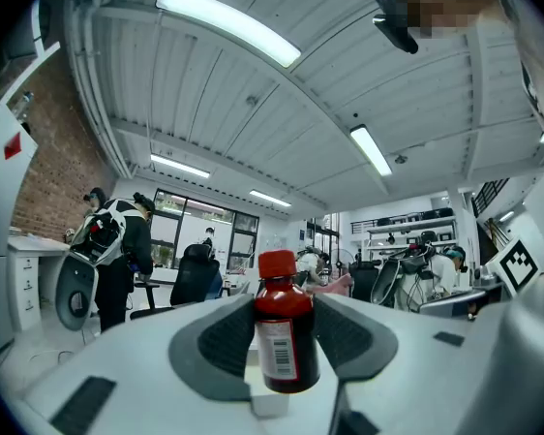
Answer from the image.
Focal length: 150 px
Is it the surface at x=166, y=175 or the surface at x=219, y=200 that's closer to the camera?
Answer: The surface at x=166, y=175
Report the depth value at the surface at x=298, y=139. Use metres.
Answer: 2.13 meters
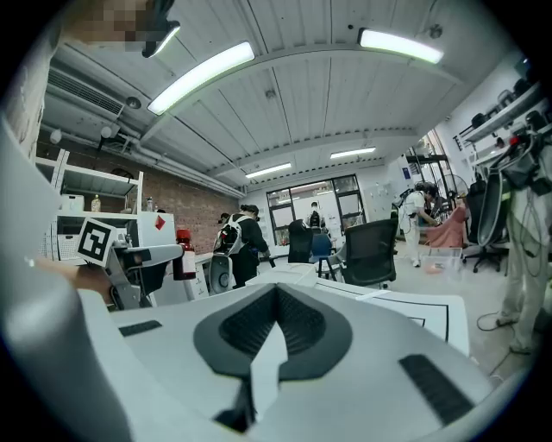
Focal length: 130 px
Is it the surface at x=187, y=194 or the black office chair located at x=370, y=251 that's closer to the camera?
Answer: The black office chair located at x=370, y=251
Report the depth value at the brick wall located at x=191, y=215. Use metres.
Answer: 2.67 meters
